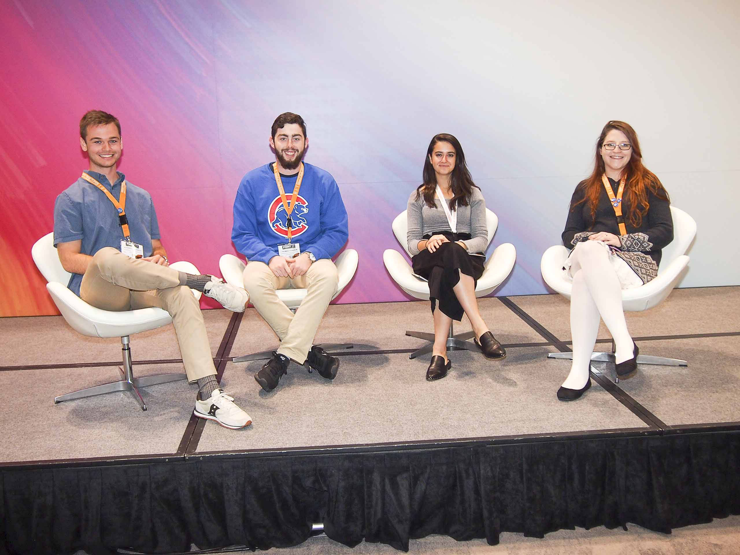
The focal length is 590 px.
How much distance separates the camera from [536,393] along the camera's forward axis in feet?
9.15

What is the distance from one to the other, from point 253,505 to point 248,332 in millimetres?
1838

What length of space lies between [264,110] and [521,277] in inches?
93.5

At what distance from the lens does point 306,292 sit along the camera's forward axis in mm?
3113

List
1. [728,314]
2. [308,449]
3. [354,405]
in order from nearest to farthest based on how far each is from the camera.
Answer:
1. [308,449]
2. [354,405]
3. [728,314]

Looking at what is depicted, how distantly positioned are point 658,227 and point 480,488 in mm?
1664

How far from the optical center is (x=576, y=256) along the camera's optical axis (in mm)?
2953

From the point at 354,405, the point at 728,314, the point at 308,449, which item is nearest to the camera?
the point at 308,449

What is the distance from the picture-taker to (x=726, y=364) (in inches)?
122

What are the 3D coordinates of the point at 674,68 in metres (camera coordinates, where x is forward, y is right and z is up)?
(4.50, 2.31, 1.58)

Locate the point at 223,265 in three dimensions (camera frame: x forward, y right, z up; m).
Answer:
(3.26, -0.81, 0.06)

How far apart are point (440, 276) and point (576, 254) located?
2.24ft

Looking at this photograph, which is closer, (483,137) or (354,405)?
(354,405)

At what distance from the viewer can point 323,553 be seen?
2.21 meters

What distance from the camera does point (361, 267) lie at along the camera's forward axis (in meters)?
4.69

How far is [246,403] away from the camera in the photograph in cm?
279

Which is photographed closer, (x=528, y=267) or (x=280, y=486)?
(x=280, y=486)

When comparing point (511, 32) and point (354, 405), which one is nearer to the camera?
point (354, 405)

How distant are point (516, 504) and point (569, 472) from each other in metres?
0.25

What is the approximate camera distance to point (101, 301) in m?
2.73

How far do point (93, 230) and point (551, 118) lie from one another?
131 inches

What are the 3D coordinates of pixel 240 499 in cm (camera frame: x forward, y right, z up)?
(223, -49, -83)

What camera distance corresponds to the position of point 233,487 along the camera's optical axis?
2.23m
